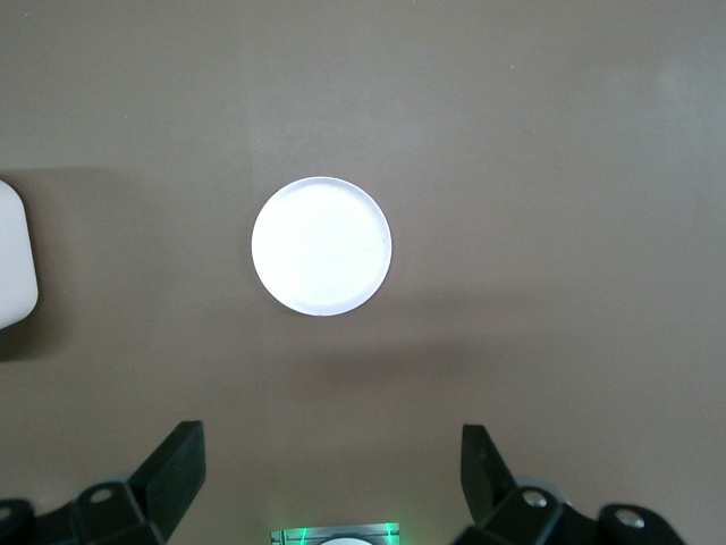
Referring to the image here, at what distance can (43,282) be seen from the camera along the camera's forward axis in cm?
60.3

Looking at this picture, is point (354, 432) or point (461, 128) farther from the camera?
point (354, 432)

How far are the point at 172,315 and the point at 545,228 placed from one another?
1.740 feet

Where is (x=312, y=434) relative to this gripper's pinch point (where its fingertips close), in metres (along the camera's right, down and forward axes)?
(-0.068, 0.175, 0.479)

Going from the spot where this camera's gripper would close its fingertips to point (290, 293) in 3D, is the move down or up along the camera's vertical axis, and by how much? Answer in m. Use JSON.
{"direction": "up", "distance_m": 0.033}

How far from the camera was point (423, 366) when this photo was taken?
0.63 meters

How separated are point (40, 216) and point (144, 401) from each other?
0.959 feet

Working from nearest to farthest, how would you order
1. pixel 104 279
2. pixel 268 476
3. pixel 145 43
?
pixel 145 43 < pixel 104 279 < pixel 268 476

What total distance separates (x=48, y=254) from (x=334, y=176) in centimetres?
40.7

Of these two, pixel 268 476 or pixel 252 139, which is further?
pixel 268 476

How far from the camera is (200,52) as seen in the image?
1.833ft

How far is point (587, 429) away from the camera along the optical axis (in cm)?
64.8

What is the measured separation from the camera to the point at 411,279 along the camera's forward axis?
2.000 ft

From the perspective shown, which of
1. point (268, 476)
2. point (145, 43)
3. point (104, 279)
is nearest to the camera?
point (145, 43)

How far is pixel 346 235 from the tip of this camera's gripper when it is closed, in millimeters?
447

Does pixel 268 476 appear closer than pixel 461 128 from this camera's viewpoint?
No

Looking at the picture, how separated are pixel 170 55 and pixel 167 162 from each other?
0.14 meters

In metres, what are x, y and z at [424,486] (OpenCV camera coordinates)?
(0.089, 0.320, 0.659)

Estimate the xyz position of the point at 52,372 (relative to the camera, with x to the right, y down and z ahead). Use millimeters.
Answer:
(-449, 141, 623)

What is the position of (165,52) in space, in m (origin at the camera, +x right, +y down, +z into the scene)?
(-0.258, -0.284, 0.558)

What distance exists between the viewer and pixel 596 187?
59.3cm

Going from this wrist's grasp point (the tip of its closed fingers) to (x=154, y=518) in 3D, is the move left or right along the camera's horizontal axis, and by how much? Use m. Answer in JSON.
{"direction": "left", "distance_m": 0.045}

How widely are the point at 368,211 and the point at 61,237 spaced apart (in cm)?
41.9

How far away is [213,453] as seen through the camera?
646 mm

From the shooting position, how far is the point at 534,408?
64.2 cm

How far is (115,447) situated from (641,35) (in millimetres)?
924

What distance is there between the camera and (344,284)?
607 mm
